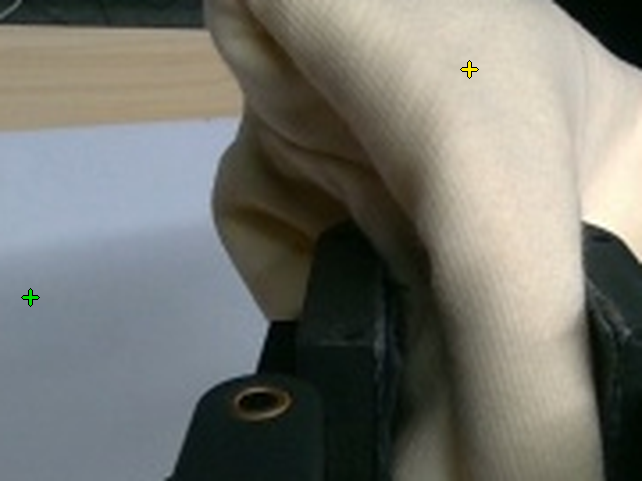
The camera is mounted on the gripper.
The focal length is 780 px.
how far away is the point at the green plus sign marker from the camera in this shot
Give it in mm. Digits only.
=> 324
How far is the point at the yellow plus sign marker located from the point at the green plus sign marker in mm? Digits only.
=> 271
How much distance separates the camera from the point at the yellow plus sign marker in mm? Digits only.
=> 92
